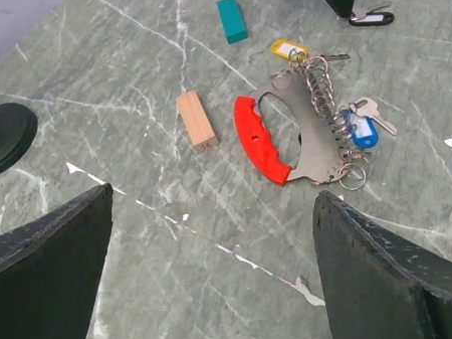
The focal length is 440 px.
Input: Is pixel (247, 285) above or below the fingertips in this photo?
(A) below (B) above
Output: A
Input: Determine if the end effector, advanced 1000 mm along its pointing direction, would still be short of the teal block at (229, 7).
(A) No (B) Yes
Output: A
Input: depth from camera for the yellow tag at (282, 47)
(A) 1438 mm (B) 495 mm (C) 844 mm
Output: B
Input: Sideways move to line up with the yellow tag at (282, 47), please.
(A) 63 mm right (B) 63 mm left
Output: A
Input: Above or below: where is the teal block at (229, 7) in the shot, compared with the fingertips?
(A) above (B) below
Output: A
